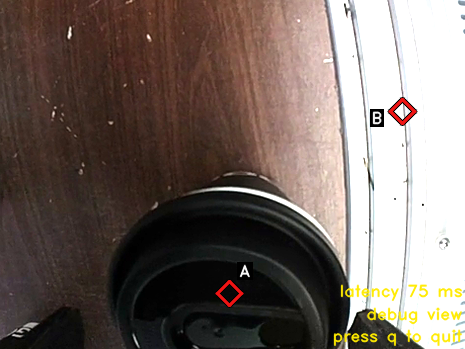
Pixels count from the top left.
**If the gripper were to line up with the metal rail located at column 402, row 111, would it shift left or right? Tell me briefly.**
Right.

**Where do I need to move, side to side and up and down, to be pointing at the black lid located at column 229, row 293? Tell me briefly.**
Just 0.1 in to the right and 0.5 in up.

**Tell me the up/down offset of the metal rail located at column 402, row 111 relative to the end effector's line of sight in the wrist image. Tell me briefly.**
Looks like 1.4 in up.

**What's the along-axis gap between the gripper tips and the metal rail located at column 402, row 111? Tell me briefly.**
5.1 in forward.

